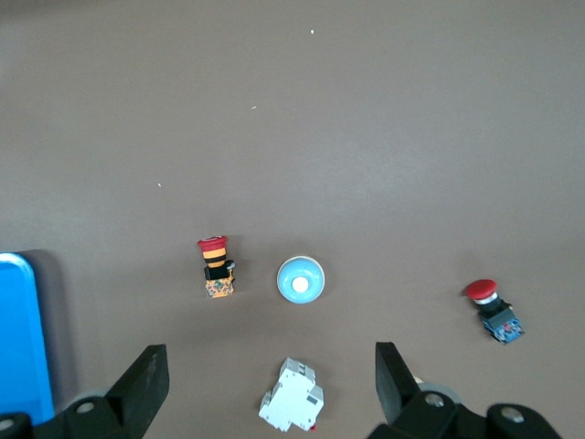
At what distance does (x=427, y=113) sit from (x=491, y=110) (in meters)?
0.08

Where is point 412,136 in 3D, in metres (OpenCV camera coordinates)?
(0.157, -0.112, 0.468)

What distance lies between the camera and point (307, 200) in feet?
1.56

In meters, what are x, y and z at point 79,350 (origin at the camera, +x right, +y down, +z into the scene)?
(-0.305, 0.184, 0.495)

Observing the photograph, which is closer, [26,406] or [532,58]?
[532,58]

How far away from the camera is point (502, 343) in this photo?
45.0 cm

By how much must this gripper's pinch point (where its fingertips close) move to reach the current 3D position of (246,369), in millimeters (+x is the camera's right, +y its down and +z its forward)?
(-56, 146, 325)

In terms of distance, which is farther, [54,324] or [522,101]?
[54,324]

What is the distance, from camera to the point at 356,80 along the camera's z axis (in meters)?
0.47

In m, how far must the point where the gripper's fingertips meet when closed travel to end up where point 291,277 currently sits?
0.28

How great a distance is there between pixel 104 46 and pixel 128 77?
5.4 centimetres

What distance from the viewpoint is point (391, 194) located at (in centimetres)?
47.2

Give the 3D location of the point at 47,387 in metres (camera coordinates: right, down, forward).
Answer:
(-0.330, 0.222, 0.467)

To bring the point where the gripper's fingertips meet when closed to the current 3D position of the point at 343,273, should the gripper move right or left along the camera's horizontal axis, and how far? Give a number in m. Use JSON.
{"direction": "right", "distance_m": 0.077}

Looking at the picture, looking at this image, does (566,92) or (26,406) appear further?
(26,406)

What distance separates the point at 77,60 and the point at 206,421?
53.1 centimetres

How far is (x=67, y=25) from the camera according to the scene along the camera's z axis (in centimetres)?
48.0

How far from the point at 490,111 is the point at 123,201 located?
508 mm

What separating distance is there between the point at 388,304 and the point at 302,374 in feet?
0.48

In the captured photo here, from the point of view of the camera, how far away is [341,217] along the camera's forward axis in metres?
0.48

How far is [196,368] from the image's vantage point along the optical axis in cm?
49.1

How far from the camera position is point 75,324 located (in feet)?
1.62

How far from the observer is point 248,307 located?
48.6 centimetres

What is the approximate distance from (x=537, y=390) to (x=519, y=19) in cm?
49.5

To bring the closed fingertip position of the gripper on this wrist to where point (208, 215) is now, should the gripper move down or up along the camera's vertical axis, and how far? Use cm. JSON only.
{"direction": "up", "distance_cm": 6.7}
